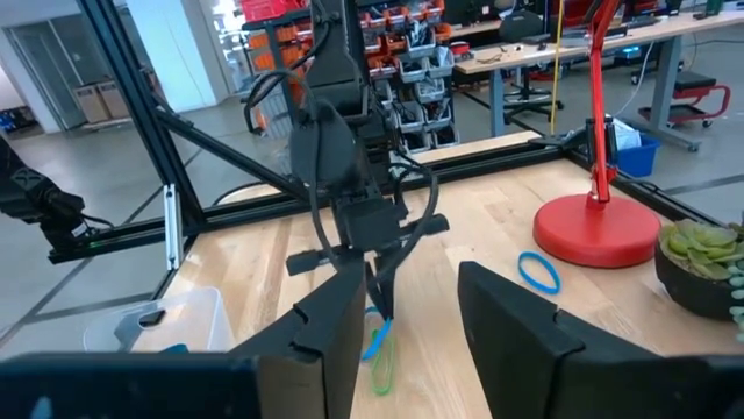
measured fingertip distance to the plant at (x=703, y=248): 37 cm
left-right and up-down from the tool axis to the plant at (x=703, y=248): right 29 cm, down 9 cm
